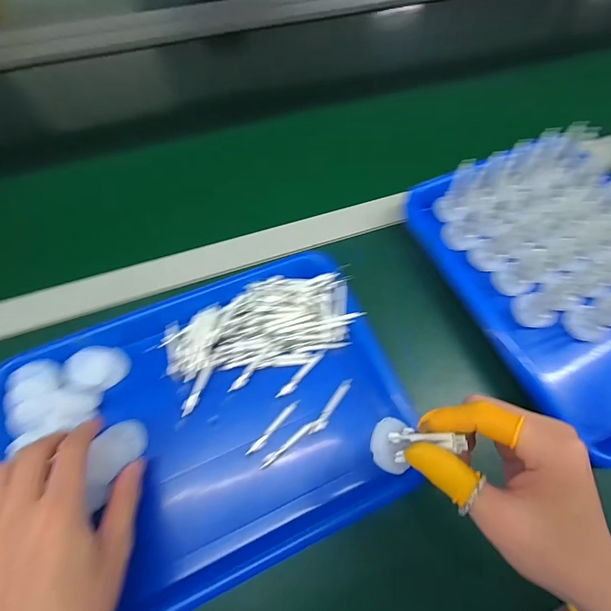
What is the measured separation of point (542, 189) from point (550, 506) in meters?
0.335

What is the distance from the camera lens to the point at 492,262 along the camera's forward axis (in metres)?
0.374

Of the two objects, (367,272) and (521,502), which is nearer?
(521,502)

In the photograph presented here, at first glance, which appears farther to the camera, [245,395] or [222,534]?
[245,395]

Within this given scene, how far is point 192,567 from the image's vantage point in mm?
280

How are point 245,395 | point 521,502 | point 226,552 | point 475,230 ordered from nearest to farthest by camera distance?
point 521,502
point 226,552
point 245,395
point 475,230

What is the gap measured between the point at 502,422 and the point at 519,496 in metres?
0.040

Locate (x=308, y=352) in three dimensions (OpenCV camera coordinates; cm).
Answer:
(0.5, 4.7, 35.5)

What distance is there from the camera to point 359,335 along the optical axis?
0.349 meters

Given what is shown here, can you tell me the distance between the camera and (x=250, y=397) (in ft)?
1.119

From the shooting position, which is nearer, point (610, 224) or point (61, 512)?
point (61, 512)

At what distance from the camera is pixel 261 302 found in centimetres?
36.6

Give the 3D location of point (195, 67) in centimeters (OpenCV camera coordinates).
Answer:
(-41.9, -92.1, 151.5)

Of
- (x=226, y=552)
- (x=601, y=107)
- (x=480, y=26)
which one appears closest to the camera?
(x=226, y=552)

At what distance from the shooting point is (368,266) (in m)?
0.426

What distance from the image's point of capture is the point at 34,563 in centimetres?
22.3

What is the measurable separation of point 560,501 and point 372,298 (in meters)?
0.284

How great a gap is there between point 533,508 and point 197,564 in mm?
247

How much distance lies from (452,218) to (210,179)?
0.527 metres

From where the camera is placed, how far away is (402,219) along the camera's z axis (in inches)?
16.07

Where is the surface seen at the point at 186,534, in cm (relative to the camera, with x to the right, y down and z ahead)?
(-9.3, 18.3, 29.0)

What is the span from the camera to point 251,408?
0.338m

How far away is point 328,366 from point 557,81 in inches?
25.87
